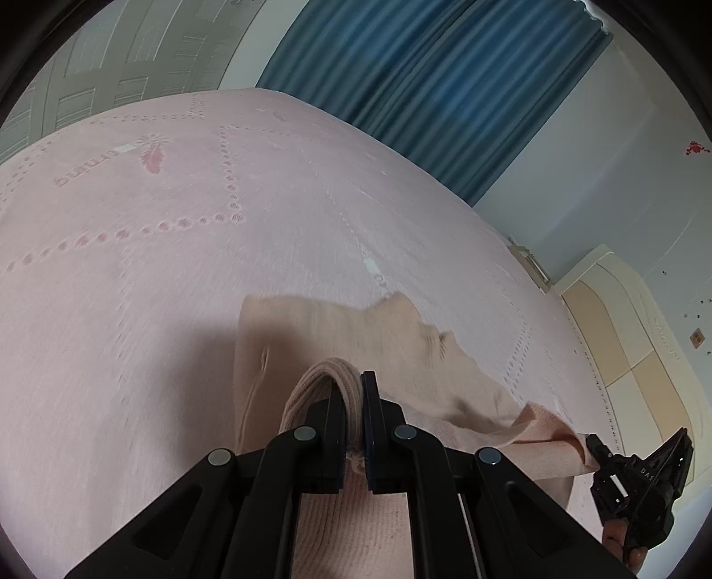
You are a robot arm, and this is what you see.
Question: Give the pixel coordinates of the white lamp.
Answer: Not found.

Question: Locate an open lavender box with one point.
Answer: Not in view.

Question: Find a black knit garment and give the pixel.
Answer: Not in frame.

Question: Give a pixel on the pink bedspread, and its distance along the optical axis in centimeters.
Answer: (178, 250), 23 cm

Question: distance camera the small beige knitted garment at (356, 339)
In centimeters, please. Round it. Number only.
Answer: 27

